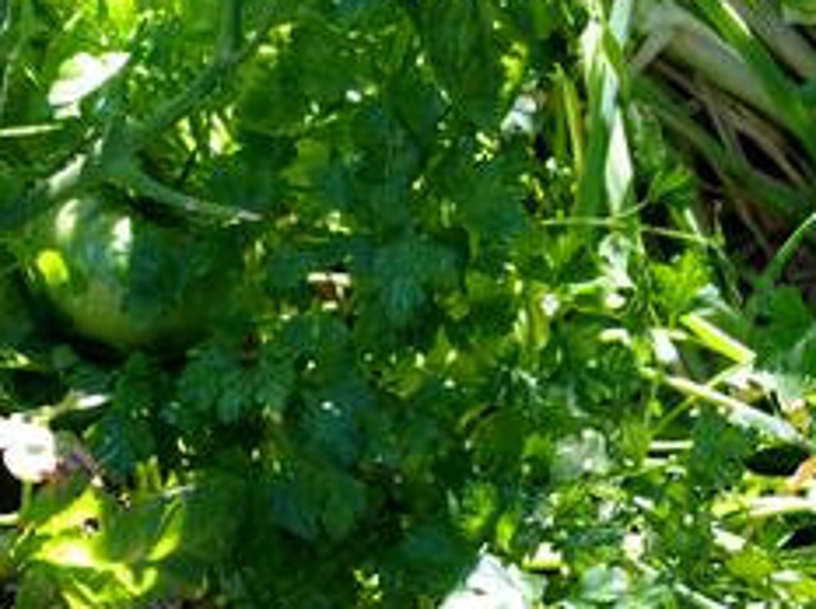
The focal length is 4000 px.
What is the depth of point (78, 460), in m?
1.245
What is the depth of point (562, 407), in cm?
129.6
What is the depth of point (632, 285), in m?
1.339
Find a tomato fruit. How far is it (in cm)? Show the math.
Pixel: (120, 274)
Endpoints: (29, 232), (208, 316)
Size in pixels = √((208 - 29)² + (316 - 232)²) = 198 px
Real size ≈ 6.5 cm
Depth = focal length × real size / size in pixels = 4000 × 6.5 / 198 = 131.3 cm
